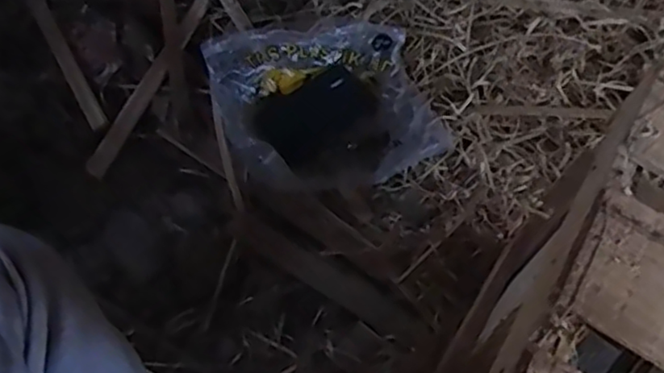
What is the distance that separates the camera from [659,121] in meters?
0.418

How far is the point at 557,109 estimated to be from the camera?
2.630 feet

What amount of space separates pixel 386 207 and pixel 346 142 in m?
0.102

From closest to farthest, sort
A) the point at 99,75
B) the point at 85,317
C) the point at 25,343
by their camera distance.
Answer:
the point at 25,343
the point at 85,317
the point at 99,75

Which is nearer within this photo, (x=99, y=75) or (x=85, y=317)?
(x=85, y=317)

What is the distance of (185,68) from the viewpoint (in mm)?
857

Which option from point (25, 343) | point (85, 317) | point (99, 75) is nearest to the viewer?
point (25, 343)

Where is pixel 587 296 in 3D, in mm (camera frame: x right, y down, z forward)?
(141, 60, 350)

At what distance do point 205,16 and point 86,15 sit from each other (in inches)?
6.26

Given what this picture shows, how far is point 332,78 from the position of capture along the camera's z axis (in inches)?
33.30

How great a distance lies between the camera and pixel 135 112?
32.33 inches

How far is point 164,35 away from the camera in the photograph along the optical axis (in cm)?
85.9

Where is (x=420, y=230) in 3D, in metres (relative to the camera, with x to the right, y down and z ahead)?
(0.105, 0.052, 0.754)

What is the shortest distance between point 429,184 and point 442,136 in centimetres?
6.4

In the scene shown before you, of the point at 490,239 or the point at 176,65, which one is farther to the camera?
the point at 176,65

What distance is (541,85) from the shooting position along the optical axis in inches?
32.27

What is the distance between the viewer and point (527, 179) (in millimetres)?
784

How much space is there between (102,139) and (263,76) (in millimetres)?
218

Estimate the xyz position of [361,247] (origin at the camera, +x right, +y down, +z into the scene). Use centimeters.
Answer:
(3.4, 7.3, 75.2)

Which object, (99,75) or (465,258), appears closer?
(465,258)

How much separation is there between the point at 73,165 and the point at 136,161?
0.075 metres

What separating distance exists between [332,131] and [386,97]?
0.303ft

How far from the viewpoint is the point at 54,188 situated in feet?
2.442
